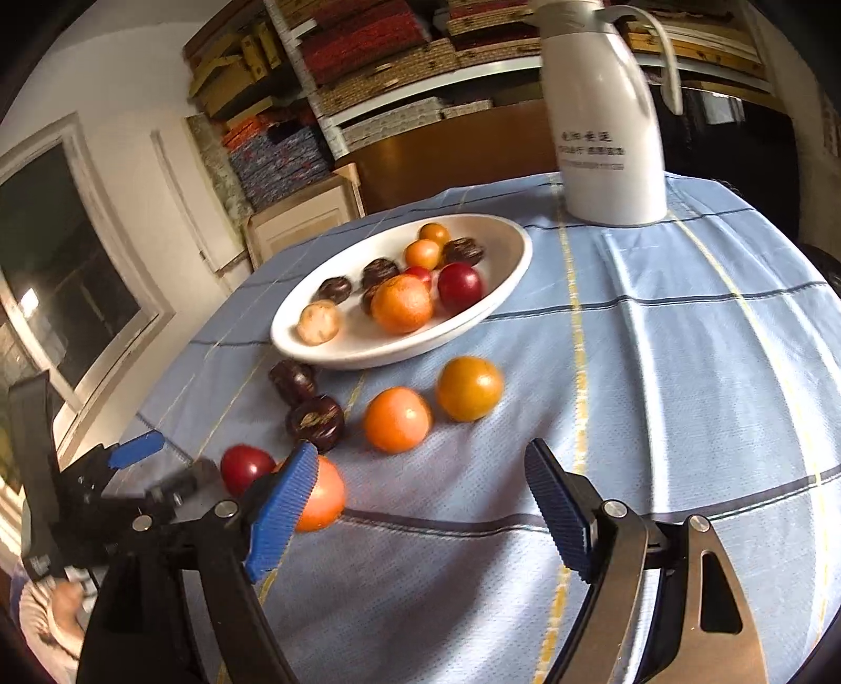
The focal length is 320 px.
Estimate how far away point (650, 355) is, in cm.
16.9
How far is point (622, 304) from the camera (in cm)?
20.9
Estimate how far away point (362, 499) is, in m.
0.170
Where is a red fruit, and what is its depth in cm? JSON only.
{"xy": [460, 288], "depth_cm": 23.5}
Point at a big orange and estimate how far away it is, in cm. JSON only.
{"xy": [401, 305], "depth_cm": 23.3}
